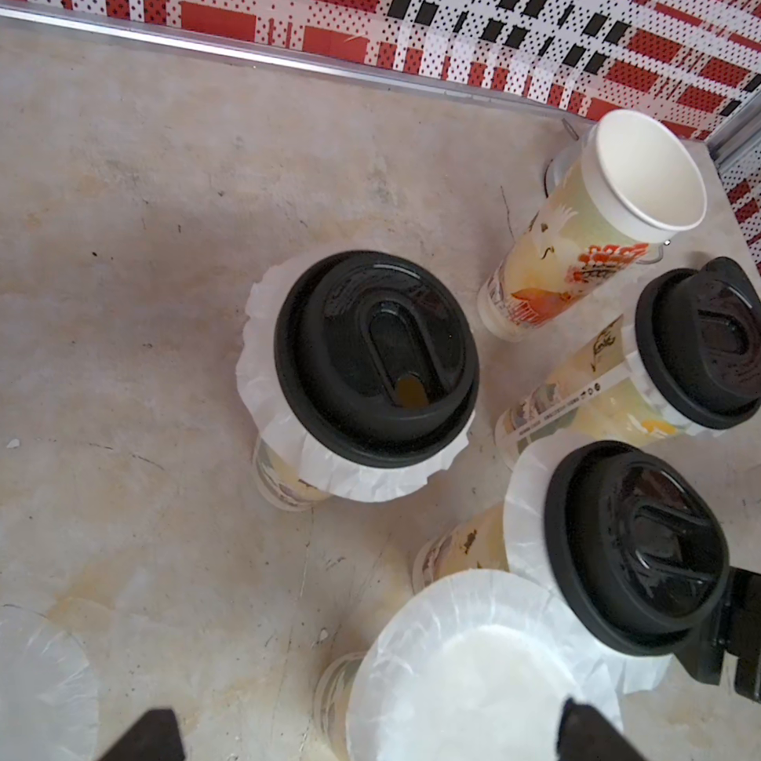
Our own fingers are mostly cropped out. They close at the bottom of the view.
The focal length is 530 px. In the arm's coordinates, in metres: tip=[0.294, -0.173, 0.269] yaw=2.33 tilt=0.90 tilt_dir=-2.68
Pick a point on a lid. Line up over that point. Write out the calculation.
Lid: pixel (377, 363)
Going straight down, the gripper lands at: (222, 682)
Gap right in the image ≈ 0.028 m
Gap up in the image ≈ 0.110 m
Image right, in the arm's axes = (cos(yaw), sin(yaw)) = (cos(2.33), sin(2.33)) = (-0.688, 0.725)
Image up, in the arm's axes = (-sin(yaw), cos(yaw)) = (-0.725, -0.688)
Move = gap right · image right + gap up · image up = 0.028 · (-0.688, 0.725) + 0.110 · (-0.725, -0.688) = (-0.099, -0.055) m
Target = tip + move = (0.294, -0.173) + (-0.099, -0.055) = (0.195, -0.228) m
Length of the move = √((-0.099)² + (-0.055)²) = 0.113 m
Lined up to begin with (within 0.02 m)? 0.113 ≥ 0.02, so no
